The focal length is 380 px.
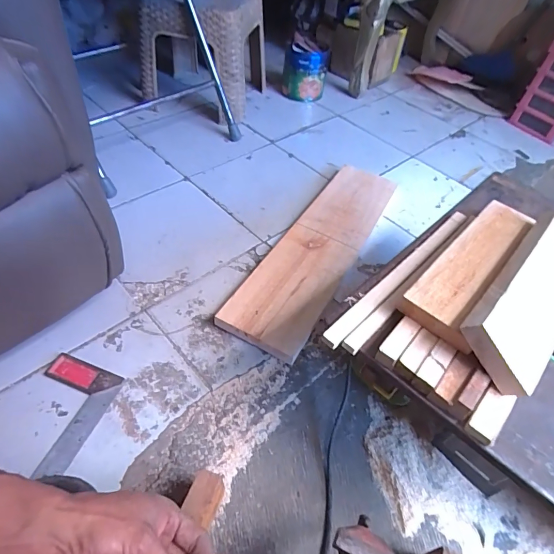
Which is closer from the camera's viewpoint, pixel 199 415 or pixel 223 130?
pixel 199 415

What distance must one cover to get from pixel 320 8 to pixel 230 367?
1553 millimetres

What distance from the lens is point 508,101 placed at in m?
1.355

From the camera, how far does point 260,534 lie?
1.657 ft

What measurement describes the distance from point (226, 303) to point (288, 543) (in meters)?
0.374

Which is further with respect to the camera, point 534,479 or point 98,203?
point 98,203

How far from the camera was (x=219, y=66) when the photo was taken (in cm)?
106.4

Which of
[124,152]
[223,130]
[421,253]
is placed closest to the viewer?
[421,253]

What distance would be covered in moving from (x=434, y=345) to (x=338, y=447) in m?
0.270

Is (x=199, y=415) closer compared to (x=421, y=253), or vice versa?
(x=421, y=253)

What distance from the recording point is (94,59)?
1.174 m

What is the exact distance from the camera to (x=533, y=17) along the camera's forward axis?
1358 millimetres

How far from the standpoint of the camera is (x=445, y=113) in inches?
53.49

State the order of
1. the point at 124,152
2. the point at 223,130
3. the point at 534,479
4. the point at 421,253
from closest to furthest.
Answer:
the point at 534,479, the point at 421,253, the point at 124,152, the point at 223,130

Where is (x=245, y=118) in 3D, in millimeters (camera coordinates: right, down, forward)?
(-100, -496, 1195)

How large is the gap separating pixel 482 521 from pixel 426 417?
0.490ft

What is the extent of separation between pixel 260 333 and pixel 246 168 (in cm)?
54.8

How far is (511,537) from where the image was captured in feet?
1.713

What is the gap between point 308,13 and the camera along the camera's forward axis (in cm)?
158.4

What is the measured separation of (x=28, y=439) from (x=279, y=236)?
1.892 feet

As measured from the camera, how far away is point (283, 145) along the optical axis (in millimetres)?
1141

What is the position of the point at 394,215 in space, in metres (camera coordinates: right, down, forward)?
(0.291, -0.153, 0.944)

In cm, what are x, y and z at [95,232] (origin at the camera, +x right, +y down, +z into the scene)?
(-26.3, -6.4, 55.2)
